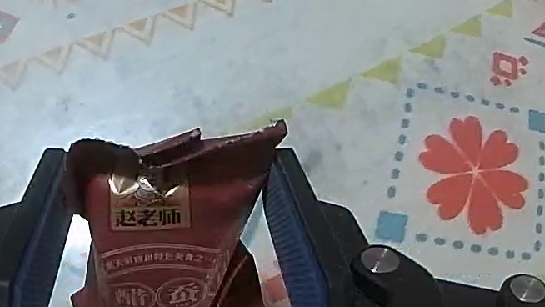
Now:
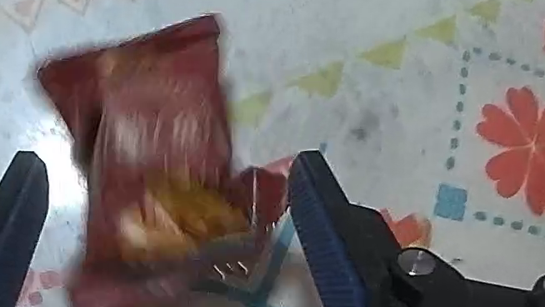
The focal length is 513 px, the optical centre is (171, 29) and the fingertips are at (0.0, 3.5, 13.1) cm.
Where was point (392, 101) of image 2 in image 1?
[336, 138]
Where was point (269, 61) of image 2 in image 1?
[224, 108]
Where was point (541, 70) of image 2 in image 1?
[487, 99]
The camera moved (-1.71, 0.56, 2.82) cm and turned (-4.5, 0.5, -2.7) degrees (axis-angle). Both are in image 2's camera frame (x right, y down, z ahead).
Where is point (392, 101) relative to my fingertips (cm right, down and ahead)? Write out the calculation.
Same point in image 1: (336, 138)
Lens distortion: too large to triangulate
Depth by eye: about 17.5 cm
Right of the camera: about 8.2 cm
Down from the camera: about 2.6 cm
From the fingertips = (right, down, depth) - fingertips = (8.2, 2.6, 17.5) - (0.0, 3.5, 13.1) = (8.2, -0.9, 4.4) cm
Would closing now pinch that exact spot? no
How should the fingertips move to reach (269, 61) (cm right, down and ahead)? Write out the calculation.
Same point in image 1: (224, 108)
Lens distortion: small
Without the rotation = (224, 108) rotated by (4.5, -0.5, 2.7) degrees = (216, 69)
Parallax in x = 216 - 269 = -53 px
Pixels from centre = 216 - 171 = 45 px
Depth = (focal length * move right - pixels from centre * move ahead) / parallax = (513 * (-1.71) - 45 * 2.82) / (-53) = (-877.23 - 126.9) / (-53) = -1004.13 / (-53) = 18.9 cm
Right of the camera = (x - centre x) * depth / focal length = (269 - 171) * 18.9 / 513 = 3.6 cm
Down from the camera = (y - centre y) * depth / focal length = (61 - 29) * 18.9 / 513 = 1.2 cm
From the fingertips = (right, down, depth) - fingertips = (3.6, 1.2, 18.9) - (0.0, 3.5, 13.1) = (3.6, -2.3, 5.8) cm
Would closing now pinch that exact spot? no
